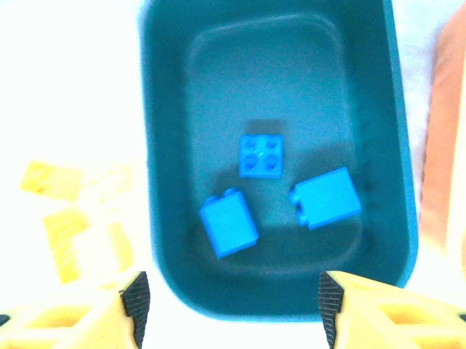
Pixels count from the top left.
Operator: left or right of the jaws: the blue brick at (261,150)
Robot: Going by the photo, right.
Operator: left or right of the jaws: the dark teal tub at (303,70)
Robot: Going by the photo, right.
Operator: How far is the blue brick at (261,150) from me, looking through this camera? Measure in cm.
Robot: The camera is 22.7 cm from the blue brick at (261,150).
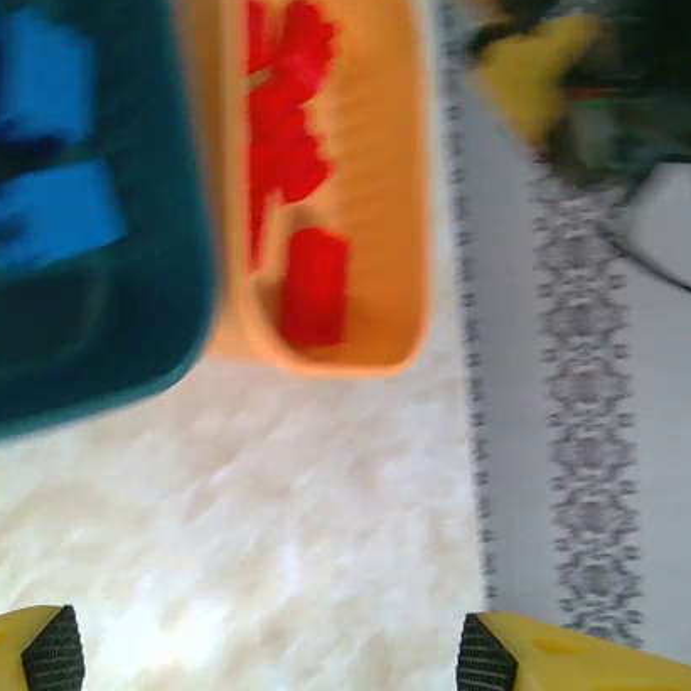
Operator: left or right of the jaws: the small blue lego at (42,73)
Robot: Going by the photo, left.
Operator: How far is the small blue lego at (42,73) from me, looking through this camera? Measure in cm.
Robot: The camera is 24.7 cm from the small blue lego at (42,73).
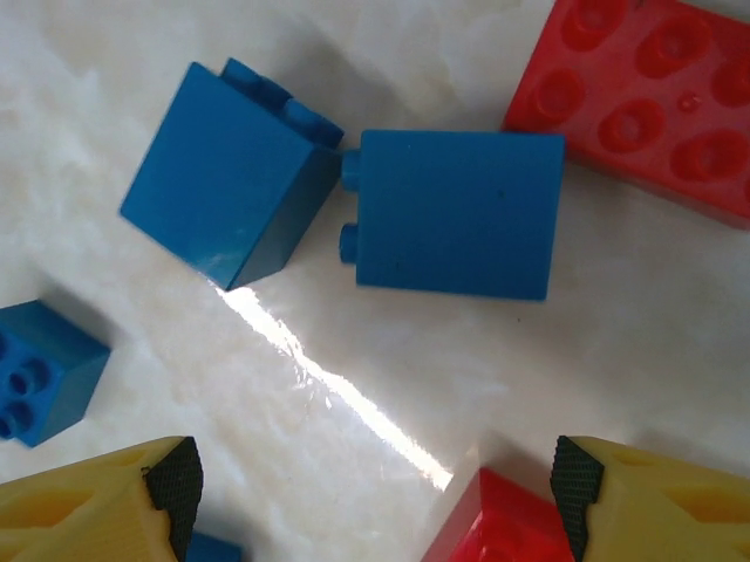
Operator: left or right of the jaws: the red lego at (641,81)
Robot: Going by the photo, right.
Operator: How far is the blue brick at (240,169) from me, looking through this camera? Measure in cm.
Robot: The camera is 9.6 cm from the blue brick at (240,169).
